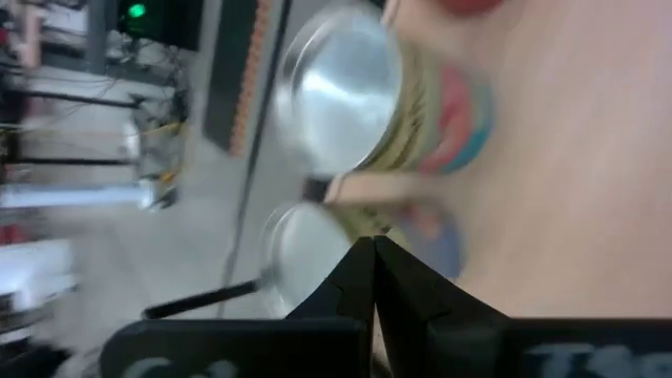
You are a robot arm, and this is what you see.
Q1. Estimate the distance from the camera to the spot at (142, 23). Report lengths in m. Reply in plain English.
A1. Close to 2.021 metres.

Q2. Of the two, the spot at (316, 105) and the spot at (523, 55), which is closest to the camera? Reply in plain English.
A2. The nearer one is the spot at (316, 105).

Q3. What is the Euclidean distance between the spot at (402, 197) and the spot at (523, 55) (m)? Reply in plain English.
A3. Somewhere around 0.110 metres.

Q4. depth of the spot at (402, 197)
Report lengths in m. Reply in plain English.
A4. Maybe 0.236 metres.

